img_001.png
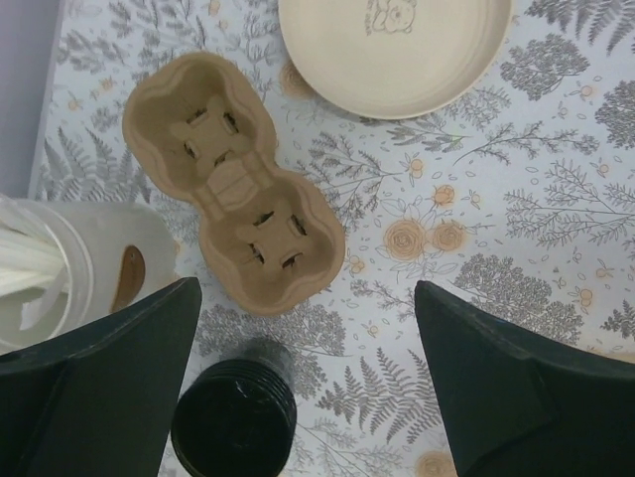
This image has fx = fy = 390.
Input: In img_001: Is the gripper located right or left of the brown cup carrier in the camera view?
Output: right
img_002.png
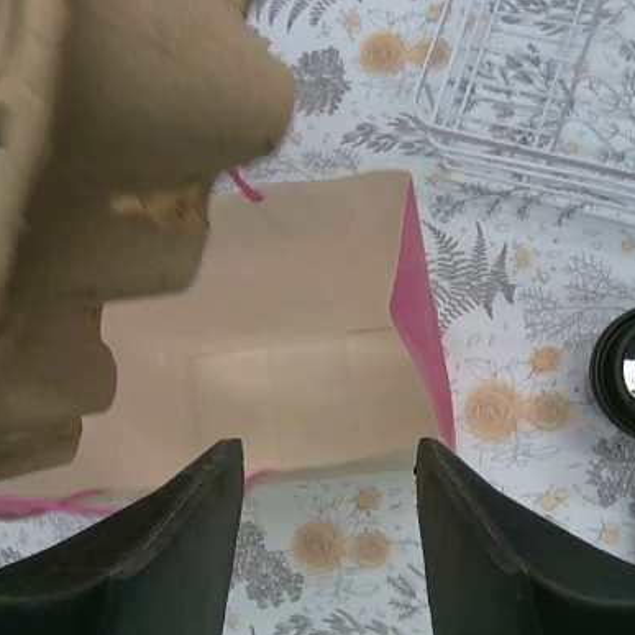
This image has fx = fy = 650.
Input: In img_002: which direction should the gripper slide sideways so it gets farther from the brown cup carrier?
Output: right
